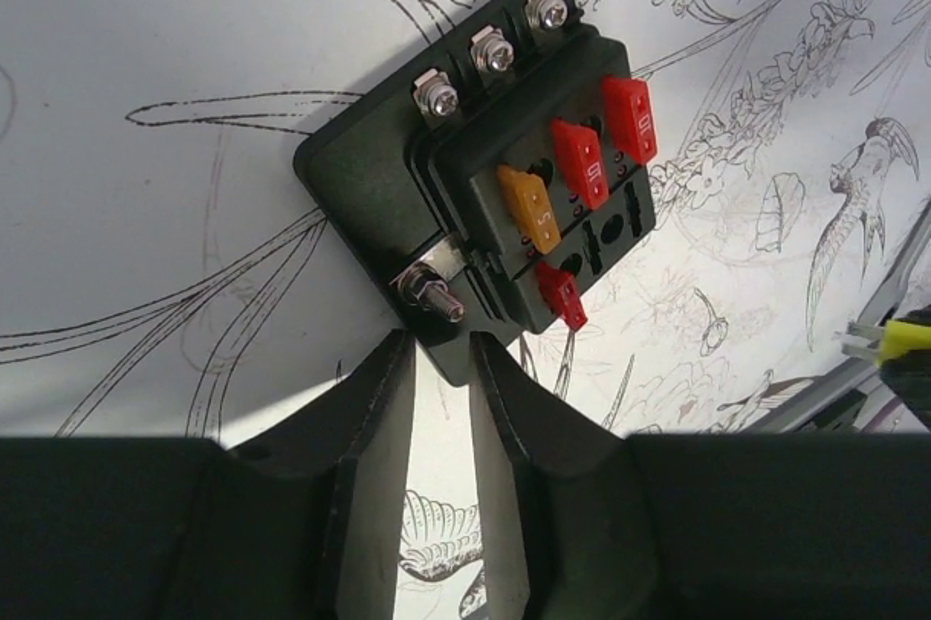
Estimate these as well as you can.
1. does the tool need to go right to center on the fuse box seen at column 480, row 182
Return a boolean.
true
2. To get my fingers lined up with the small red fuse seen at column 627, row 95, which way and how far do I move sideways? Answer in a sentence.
I need to move sideways to line up with the small red fuse seen at column 627, row 95, and the move is 4.3 cm to the right.
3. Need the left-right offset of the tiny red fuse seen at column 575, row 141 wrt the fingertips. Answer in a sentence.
In the left-right direction, the tiny red fuse seen at column 575, row 141 is displaced from the claw by 3.2 cm to the right.
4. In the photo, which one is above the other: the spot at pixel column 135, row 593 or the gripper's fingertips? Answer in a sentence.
In the photo, the gripper's fingertips are above the spot at pixel column 135, row 593.
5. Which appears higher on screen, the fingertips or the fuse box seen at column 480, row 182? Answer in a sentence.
In the picture, the fuse box seen at column 480, row 182 appears higher than the fingertips.
